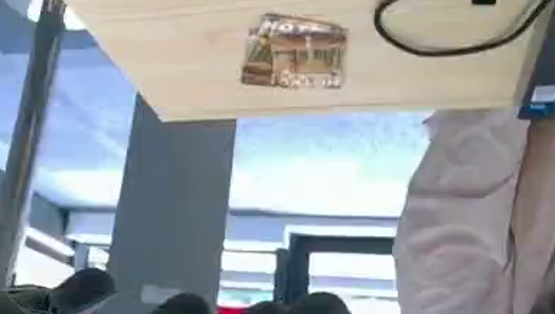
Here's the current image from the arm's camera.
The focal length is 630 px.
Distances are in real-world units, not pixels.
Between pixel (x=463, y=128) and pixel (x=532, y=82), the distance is 26.4 cm.
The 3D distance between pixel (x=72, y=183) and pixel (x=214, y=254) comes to 210.9 cm.
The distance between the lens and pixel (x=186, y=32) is 46.8 cm.
